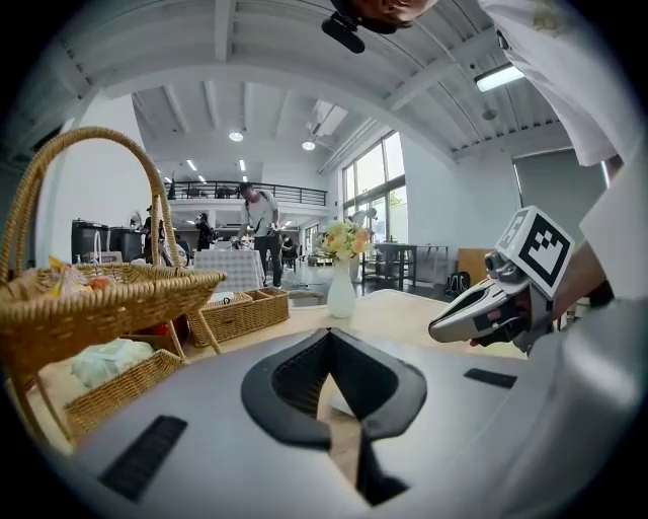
- the depth at the spot at pixel 464,229?
- About 7.6 feet
- the depth at the spot at pixel 352,297?
- About 1.7 feet
- the depth at the spot at pixel 245,283?
- About 4.6 feet
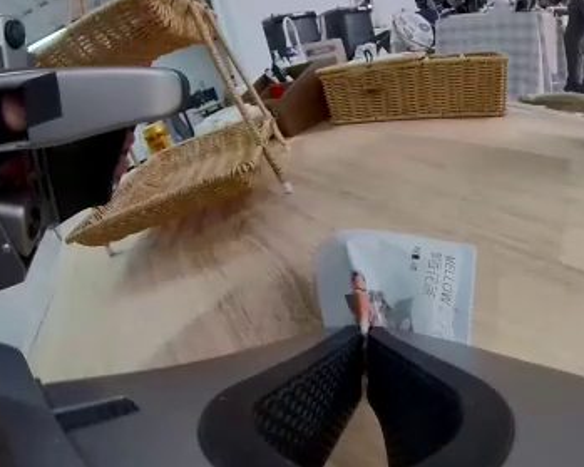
- the depth at the spot at pixel 392,111?
- About 1.2 feet
- the depth at the spot at pixel 559,71?
- About 2.6 feet
- the depth at the spot at pixel 469,47?
- About 3.0 feet
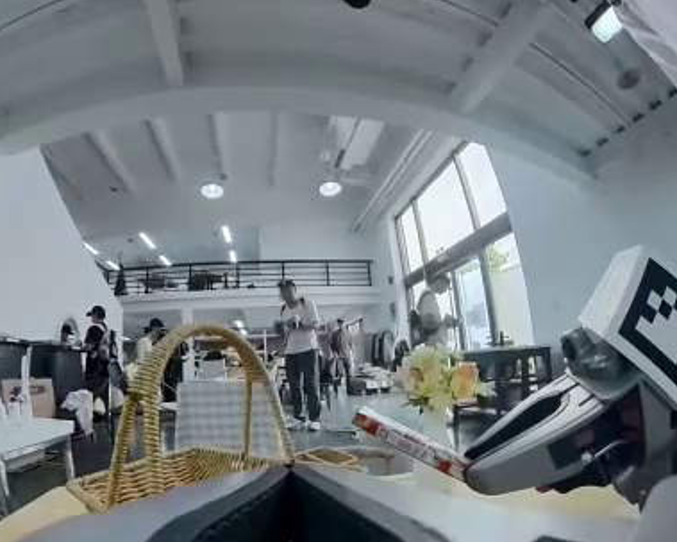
- the depth at the spot at pixel 404,231?
- About 22.1 feet
- the depth at the spot at pixel 354,313?
- About 21.9 feet
- the depth at the spot at pixel 213,143?
- About 15.0 feet
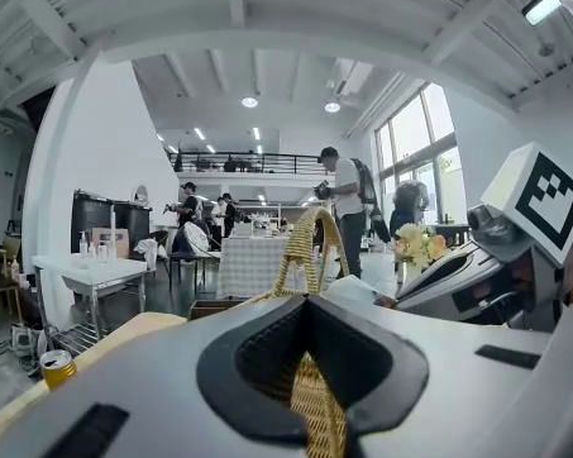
- the depth at the spot at pixel 452,205?
- About 10.7 feet
- the depth at the spot at pixel 395,82?
- About 11.4 feet
- the depth at the spot at pixel 215,335?
- About 0.2 feet
